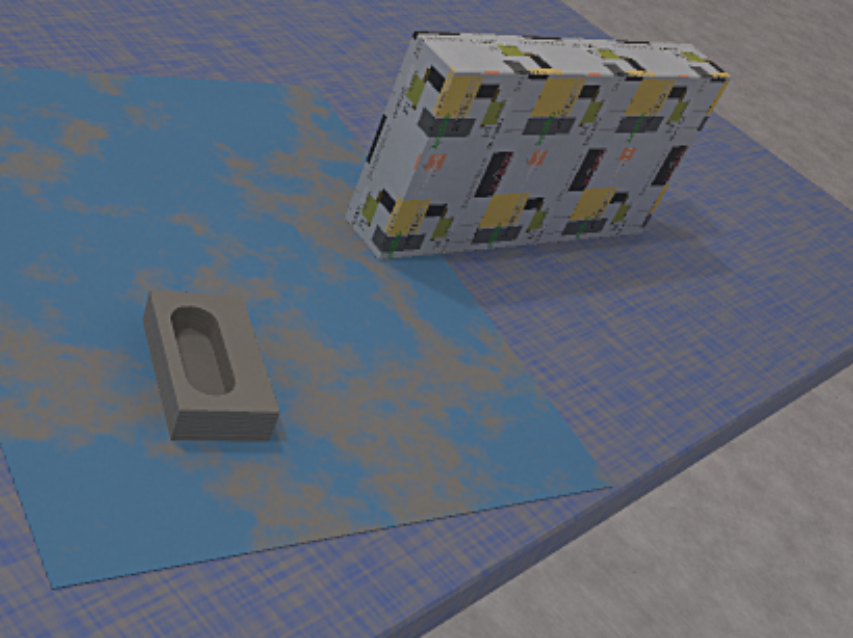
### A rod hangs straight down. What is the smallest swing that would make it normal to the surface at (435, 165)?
90 deg

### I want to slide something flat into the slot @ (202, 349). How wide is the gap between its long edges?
0.9 inches

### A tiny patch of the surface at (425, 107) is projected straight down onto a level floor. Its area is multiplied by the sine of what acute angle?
0 deg

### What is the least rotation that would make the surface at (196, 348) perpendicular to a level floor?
89 deg

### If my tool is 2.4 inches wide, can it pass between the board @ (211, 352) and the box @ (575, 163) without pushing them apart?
yes

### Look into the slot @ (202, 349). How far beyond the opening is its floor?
0.5 inches

